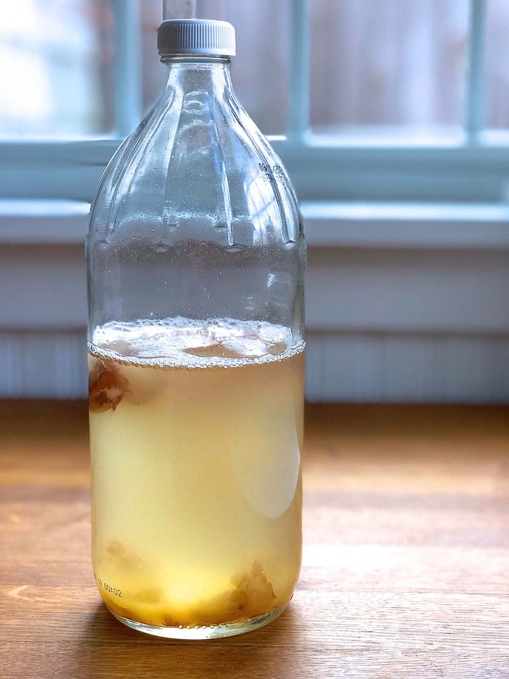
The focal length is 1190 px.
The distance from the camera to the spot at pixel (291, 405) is 51.7 centimetres.
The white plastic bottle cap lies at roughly 48.0 centimetres from the camera.
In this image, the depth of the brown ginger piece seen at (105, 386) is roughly 51.0 centimetres.
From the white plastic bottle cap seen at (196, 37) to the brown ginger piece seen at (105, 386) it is 15.1 centimetres.
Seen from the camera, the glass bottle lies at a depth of 50.6 centimetres.
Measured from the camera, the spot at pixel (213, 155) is 51.9 centimetres away.
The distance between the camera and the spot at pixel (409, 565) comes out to 57.5 centimetres.
